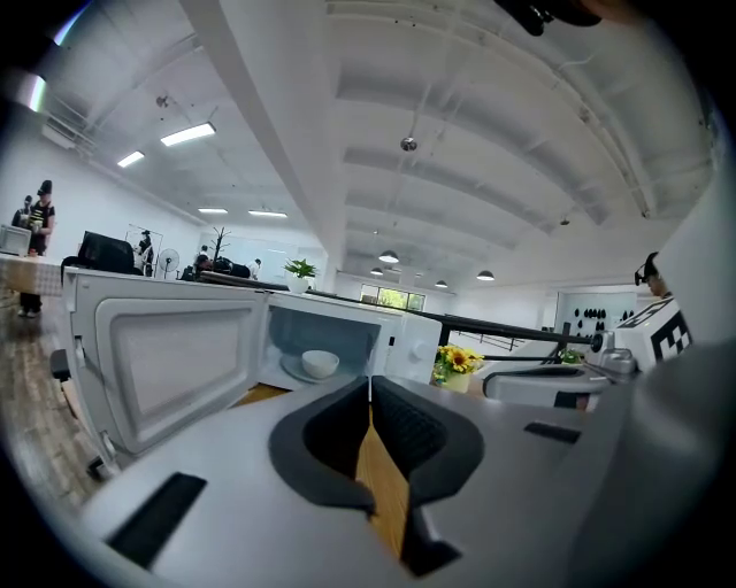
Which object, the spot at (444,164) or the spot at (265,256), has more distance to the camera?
The spot at (265,256)
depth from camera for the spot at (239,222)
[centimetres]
435 centimeters
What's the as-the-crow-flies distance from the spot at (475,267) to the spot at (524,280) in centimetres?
174 centimeters
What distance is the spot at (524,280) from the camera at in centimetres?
429 centimeters
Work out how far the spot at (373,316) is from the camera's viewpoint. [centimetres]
41 centimeters
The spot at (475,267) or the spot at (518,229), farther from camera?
The spot at (475,267)
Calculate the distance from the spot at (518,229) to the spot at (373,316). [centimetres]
532 centimeters
